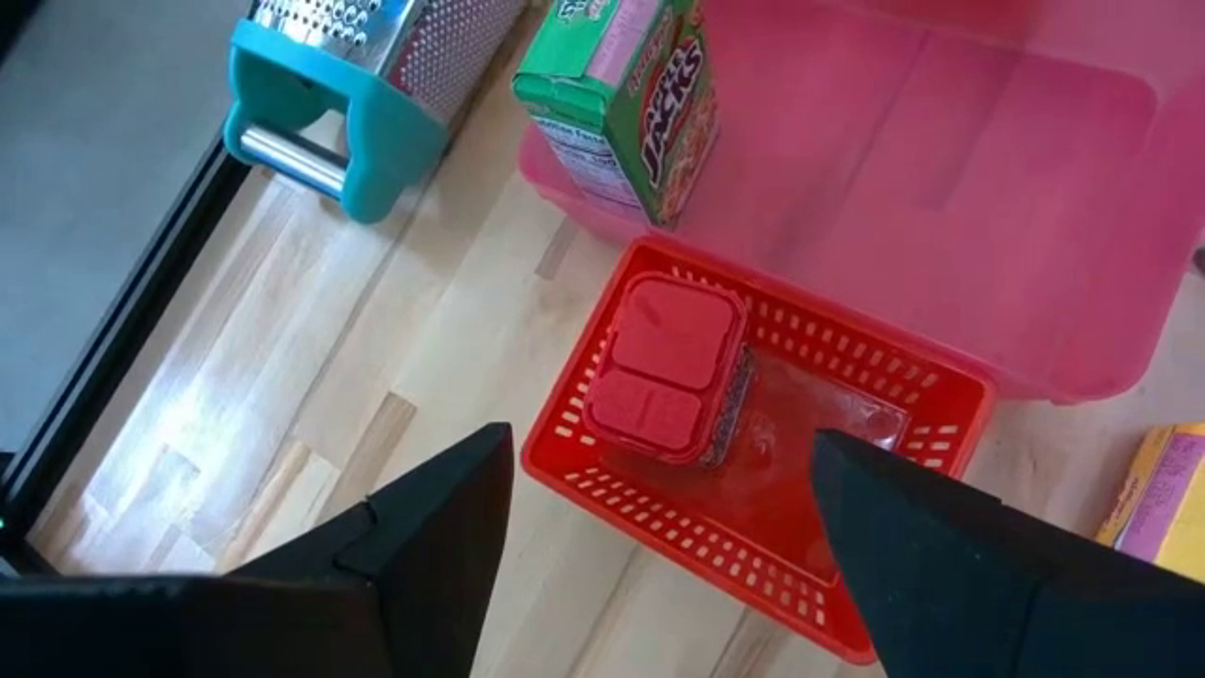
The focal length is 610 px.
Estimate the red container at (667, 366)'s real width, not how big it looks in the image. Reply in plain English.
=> The red container at (667, 366) is roughly 1.8 inches across.
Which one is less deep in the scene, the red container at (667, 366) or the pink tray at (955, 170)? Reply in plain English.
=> Depth-wise, of the red container at (667, 366) and the pink tray at (955, 170), the nearer is the red container.
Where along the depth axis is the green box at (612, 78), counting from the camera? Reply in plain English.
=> From where the picture was taken, the green box at (612, 78) is about 8.3 inches away.
